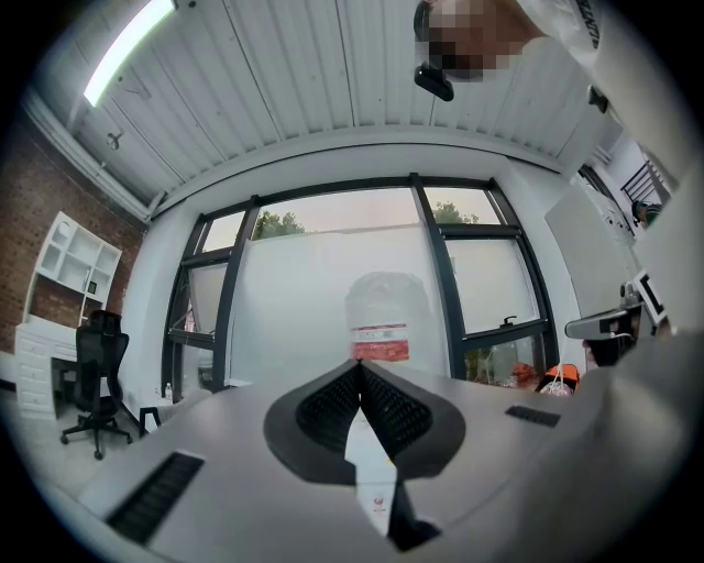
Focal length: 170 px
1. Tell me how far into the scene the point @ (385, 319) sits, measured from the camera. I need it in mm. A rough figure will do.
Roughly 437 mm from the viewpoint.
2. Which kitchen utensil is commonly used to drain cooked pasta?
A colander
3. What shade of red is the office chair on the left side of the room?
The office chair is black, not red.
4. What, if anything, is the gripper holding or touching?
The jaws meet at their tips, and no object is clearly held between them.
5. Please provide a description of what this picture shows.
A fisheye view shows a room with large framed windows, a brick wall, an office chair, a white shelving unit, and a person leaning in at the upper right, with a gripper in the foreground.
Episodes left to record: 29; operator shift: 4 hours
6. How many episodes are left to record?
29 episodes
